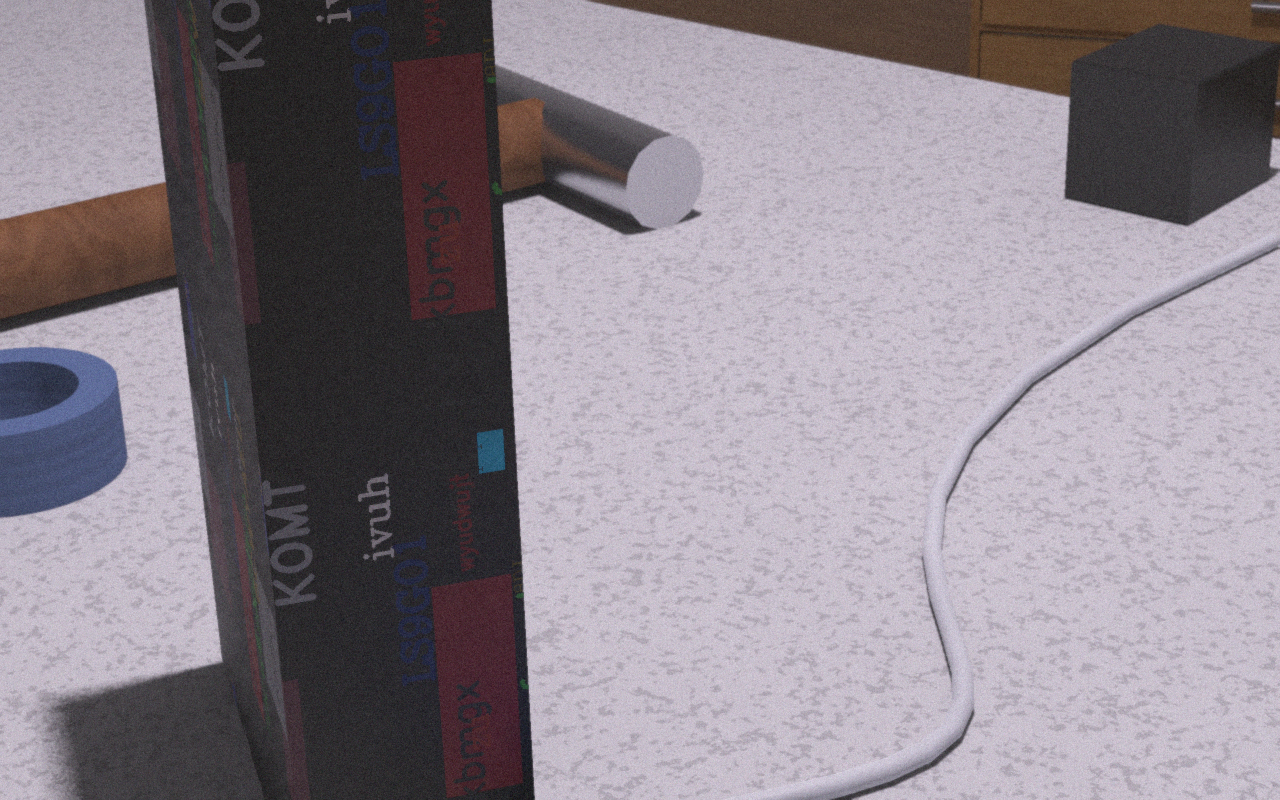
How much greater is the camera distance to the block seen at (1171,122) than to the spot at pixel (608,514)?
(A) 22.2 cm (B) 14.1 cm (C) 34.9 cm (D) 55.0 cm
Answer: (B) 14.1 cm
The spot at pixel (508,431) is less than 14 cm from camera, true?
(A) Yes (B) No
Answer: (B) No
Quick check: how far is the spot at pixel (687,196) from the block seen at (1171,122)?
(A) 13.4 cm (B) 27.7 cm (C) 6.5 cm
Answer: (A) 13.4 cm
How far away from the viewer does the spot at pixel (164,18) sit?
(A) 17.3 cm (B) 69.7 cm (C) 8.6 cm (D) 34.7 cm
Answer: (D) 34.7 cm
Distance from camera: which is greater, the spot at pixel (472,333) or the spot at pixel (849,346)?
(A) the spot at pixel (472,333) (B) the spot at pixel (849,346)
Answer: (B) the spot at pixel (849,346)
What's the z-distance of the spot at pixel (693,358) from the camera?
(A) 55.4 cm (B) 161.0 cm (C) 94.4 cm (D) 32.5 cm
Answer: (A) 55.4 cm
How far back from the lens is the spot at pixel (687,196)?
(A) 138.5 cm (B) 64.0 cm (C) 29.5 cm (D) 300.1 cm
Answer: (B) 64.0 cm
